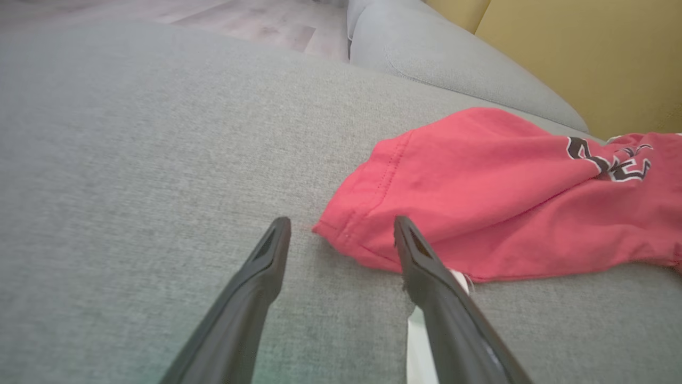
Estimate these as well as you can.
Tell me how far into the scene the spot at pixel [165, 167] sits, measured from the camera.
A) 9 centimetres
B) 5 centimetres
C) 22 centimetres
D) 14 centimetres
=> D
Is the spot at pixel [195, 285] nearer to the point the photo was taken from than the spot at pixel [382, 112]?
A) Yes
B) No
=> A
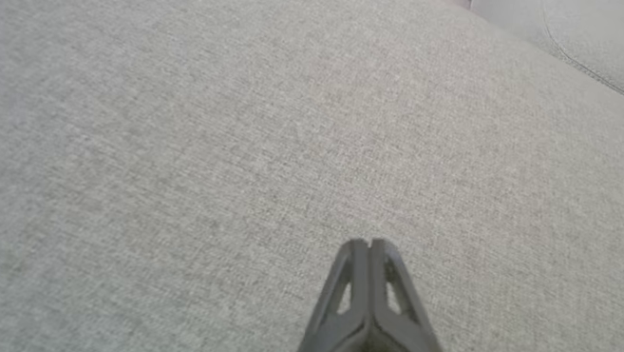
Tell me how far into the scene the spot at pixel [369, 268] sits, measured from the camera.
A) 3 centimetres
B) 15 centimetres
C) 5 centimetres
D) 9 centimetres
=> D
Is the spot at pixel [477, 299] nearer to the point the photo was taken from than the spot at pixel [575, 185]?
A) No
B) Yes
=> B
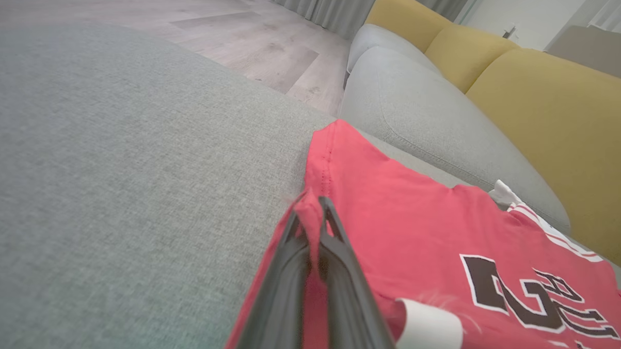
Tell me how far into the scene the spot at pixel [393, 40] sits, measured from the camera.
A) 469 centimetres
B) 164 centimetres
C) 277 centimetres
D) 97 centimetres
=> B
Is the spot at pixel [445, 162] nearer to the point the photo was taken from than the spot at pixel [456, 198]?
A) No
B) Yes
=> A
